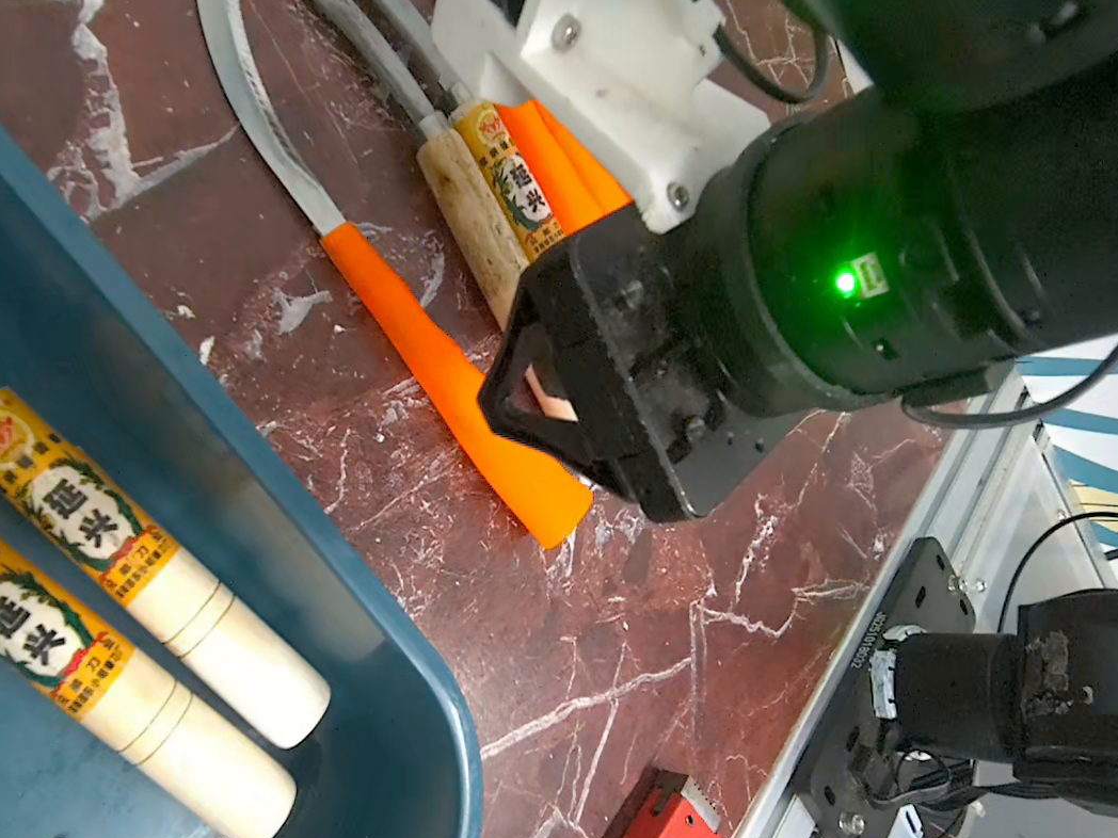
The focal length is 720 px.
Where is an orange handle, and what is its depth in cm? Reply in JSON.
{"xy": [548, 499], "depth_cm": 29.5}
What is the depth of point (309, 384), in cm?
26.5
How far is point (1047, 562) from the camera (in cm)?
55.7
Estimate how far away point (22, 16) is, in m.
0.230
